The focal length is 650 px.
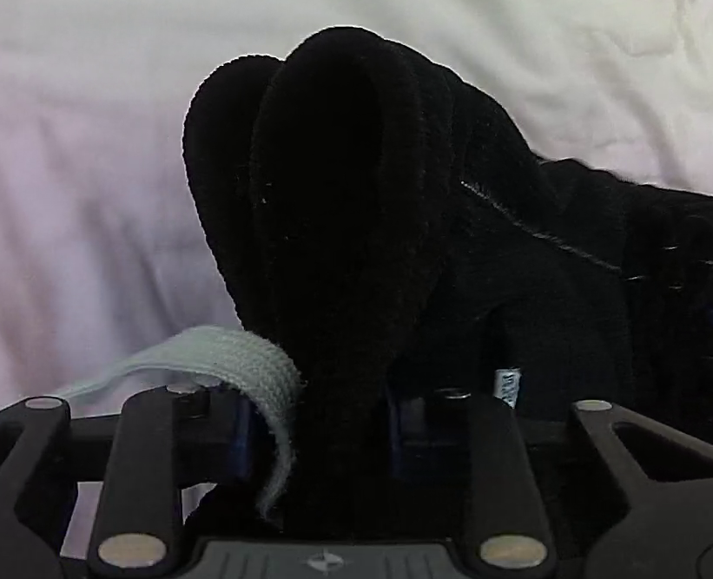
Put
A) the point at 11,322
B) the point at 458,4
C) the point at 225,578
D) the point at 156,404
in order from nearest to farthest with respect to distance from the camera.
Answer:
1. the point at 225,578
2. the point at 156,404
3. the point at 11,322
4. the point at 458,4

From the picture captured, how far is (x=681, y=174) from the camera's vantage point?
42.3 cm

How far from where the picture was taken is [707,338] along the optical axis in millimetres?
355

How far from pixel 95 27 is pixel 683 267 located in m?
0.341

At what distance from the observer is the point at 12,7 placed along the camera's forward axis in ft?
0.690

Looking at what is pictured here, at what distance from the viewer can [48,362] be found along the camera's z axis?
0.204 m

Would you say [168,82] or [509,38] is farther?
[509,38]

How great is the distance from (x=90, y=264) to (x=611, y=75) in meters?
0.343

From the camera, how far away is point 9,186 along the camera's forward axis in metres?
0.203

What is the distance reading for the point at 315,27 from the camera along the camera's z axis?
10.84 inches

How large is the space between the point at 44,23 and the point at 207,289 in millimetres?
124

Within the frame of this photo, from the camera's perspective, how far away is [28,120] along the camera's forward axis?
20.8 cm

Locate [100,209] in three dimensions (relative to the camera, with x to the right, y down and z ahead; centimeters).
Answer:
(-9.3, -2.7, 22.0)

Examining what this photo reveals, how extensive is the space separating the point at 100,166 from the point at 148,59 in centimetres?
5.0

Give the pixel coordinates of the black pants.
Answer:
(374, 182)

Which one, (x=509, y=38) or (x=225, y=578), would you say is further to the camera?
(x=509, y=38)

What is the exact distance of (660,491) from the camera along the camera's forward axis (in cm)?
7.1

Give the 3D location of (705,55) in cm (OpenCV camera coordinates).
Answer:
(31.2, -19.5, 48.3)
